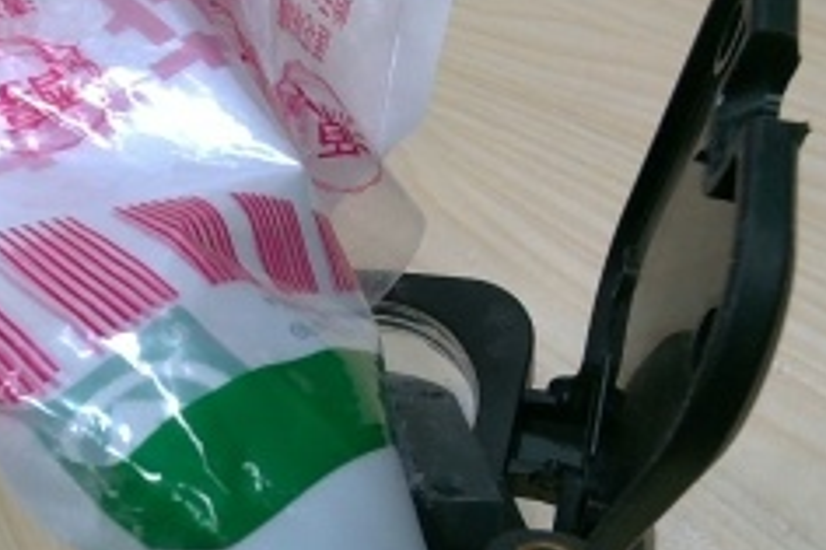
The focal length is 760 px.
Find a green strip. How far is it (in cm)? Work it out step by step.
Location: (267, 432)
Opposite edges: (211, 393), (268, 520)
Size in pixels = √((268 − 211)² + (520 − 393)²) = 139 px
Actual size ≈ 1.1 cm
Depth = focal length × actual size / size in pixels = 760 × 1.1 / 139 = 6.0 cm
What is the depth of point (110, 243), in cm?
6.5
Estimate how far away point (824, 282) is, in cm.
24.4
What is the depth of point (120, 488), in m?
0.060
